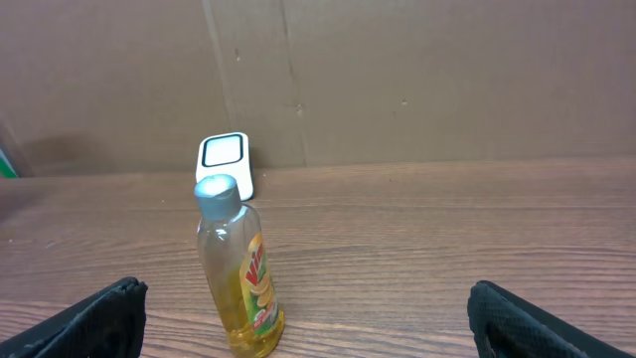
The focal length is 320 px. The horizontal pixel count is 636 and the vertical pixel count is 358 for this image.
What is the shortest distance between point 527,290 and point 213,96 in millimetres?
591

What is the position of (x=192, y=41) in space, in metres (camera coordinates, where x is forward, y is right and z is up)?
(0.598, -0.229, 0.255)

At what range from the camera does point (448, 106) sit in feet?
1.828

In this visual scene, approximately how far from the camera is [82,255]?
0.466 m

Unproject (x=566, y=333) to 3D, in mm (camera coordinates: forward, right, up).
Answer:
(63, 50, -31)

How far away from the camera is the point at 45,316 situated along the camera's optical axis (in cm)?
36.2

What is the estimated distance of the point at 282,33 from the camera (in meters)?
0.560

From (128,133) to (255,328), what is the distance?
0.629 metres

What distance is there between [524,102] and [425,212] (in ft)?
0.874

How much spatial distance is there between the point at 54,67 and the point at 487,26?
85.4 cm

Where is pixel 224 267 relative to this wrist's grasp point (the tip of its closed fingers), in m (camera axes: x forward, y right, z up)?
(0.148, -0.069, -0.033)

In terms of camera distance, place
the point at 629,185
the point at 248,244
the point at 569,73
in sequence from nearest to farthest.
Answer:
the point at 248,244, the point at 629,185, the point at 569,73

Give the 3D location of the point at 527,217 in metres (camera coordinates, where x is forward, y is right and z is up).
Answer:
(0.416, 0.276, -0.051)

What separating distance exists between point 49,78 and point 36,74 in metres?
0.032

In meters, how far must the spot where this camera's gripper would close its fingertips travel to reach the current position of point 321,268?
0.291

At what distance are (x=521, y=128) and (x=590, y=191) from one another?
0.146 meters

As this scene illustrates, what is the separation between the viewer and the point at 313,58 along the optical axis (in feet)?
1.863

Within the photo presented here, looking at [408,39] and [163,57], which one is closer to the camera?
[408,39]

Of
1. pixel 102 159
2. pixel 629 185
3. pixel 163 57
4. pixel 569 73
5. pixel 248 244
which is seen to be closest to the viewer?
pixel 248 244

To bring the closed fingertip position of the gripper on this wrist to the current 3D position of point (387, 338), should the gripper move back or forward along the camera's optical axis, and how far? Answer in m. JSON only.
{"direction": "forward", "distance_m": 0.190}

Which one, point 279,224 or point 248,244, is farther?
point 279,224

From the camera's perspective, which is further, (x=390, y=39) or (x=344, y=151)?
(x=344, y=151)

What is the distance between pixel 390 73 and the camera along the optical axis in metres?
0.553

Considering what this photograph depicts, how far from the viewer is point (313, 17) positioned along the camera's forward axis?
539 millimetres

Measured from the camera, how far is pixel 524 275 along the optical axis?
32.9cm

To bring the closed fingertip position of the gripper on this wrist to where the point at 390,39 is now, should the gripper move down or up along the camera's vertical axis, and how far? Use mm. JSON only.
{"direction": "up", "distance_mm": 263}

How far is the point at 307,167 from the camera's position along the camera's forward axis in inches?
25.71
